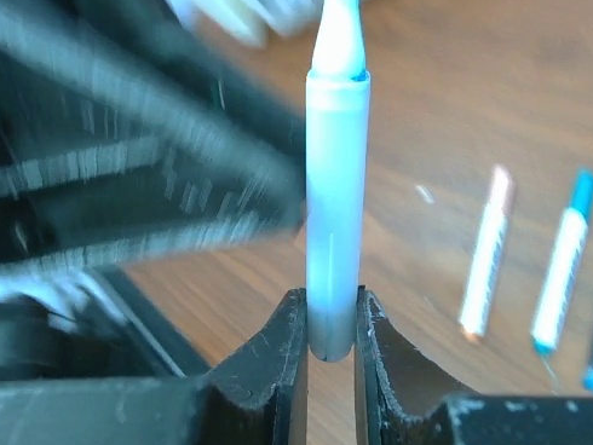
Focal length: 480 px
What's the depth of pixel (155, 294) in this frame?
(A) 102 cm (B) 52 cm (C) 26 cm (D) 13 cm
B
What's the depth of pixel (414, 341) in this frame?
(A) 128 cm (B) 34 cm (C) 66 cm (D) 18 cm
B
What's the depth of pixel (375, 225) in this frame?
(A) 58 cm (B) 39 cm
B
What's the depth of pixel (507, 179) in this frame?
(A) 80 cm (B) 122 cm (C) 52 cm (D) 34 cm
D
What's the depth of pixel (179, 137) in this frame?
(A) 6 cm (B) 11 cm
B
What's the depth of pixel (226, 382) in this frame?
(A) 16 cm (B) 8 cm (C) 4 cm (D) 2 cm
B
Could you estimate how far pixel (412, 63) is from the camera?
(A) 20 cm (B) 10 cm (C) 92 cm (D) 43 cm
D
How far does pixel (412, 63) sit from pixel (507, 179)?
(A) 15 cm (B) 8 cm
A
